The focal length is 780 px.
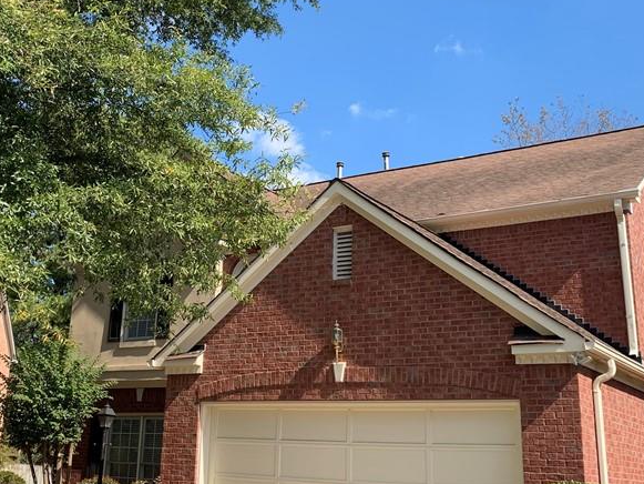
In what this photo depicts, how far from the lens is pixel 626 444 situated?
1149cm

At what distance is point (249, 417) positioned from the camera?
1306 cm

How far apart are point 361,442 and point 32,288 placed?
5.79m

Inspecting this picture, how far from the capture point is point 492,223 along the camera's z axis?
14590mm

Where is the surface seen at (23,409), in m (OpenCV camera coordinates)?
(-5.87, 3.29, 14.98)

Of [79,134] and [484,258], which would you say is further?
[484,258]

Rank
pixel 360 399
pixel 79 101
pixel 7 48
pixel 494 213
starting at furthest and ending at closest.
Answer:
pixel 494 213, pixel 360 399, pixel 79 101, pixel 7 48

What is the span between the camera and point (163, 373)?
58.5 ft

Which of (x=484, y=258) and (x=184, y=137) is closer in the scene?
(x=184, y=137)

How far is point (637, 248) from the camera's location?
45.3 feet

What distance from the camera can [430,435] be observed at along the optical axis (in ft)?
38.0

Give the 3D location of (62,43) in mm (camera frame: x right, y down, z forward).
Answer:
(-2996, -2285, 8717)

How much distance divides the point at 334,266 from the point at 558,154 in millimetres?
6870

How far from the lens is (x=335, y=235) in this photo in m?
13.0

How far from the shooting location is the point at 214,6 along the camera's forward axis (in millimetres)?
15103

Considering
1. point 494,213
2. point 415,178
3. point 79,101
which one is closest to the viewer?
point 79,101

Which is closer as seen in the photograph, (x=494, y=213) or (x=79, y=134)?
(x=79, y=134)

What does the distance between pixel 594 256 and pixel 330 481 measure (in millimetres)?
5767

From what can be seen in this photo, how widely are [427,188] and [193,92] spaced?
8732mm

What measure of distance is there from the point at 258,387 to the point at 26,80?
250 inches

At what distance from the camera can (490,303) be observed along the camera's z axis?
446 inches

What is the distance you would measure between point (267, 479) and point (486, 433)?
3696mm

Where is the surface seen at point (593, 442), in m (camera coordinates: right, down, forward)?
(3.51, 2.60, 10.50)
